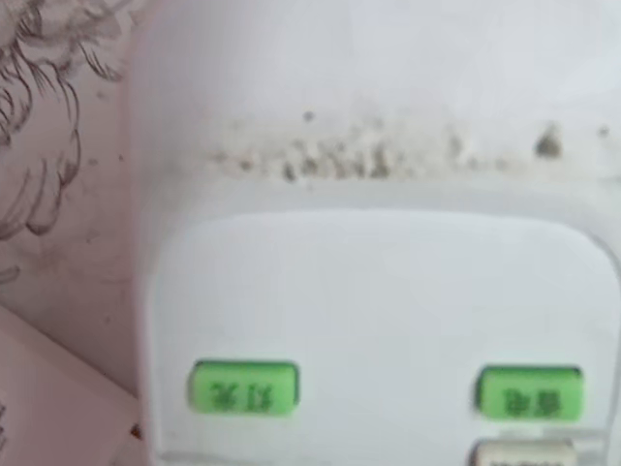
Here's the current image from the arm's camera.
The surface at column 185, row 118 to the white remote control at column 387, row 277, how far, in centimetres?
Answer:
Roughly 2.4 cm.
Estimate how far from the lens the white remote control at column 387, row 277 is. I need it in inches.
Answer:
Roughly 2.6 in.
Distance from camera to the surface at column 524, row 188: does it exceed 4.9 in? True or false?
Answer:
False.
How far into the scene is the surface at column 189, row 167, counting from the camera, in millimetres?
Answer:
Roughly 65 mm.
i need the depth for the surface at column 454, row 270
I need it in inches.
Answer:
Roughly 2.5 in.
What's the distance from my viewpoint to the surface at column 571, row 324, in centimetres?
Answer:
Roughly 6.6 cm.
